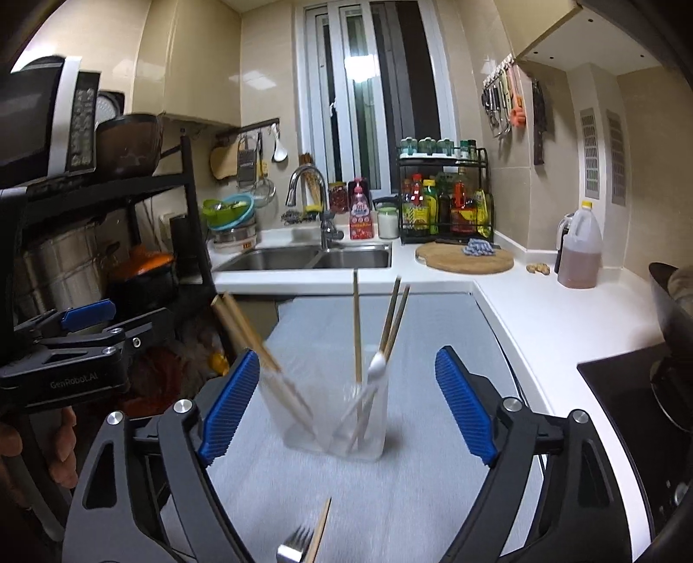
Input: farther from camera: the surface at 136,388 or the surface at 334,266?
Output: The surface at 334,266.
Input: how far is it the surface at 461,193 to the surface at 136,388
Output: Roughly 135cm.
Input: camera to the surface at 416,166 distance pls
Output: Roughly 106cm.
